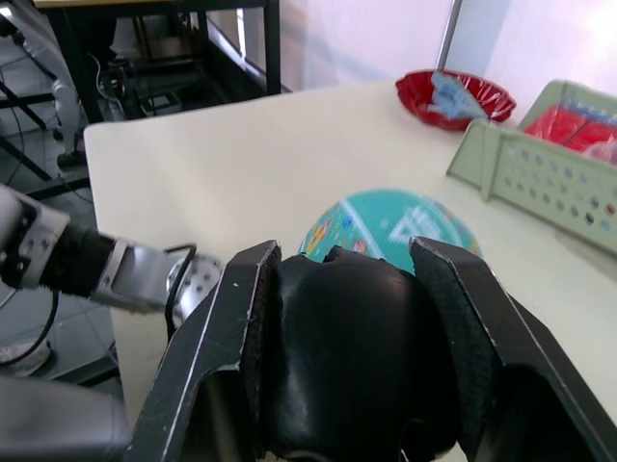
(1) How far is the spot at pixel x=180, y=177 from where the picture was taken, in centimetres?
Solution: 60.1 centimetres
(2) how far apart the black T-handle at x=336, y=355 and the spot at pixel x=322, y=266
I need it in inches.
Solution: 0.8 inches
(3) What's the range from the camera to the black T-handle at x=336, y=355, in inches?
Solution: 2.6 inches
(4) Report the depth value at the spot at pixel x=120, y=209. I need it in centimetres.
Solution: 53.9 centimetres
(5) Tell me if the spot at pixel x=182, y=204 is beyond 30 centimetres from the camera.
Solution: yes
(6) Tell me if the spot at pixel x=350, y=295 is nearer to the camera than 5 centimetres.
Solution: no
